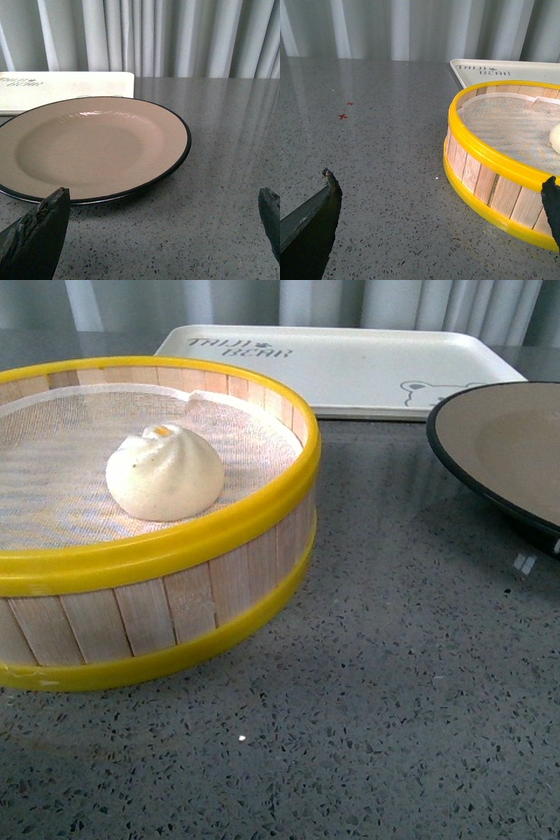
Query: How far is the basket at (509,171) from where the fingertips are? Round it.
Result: Approximately 0.09 meters
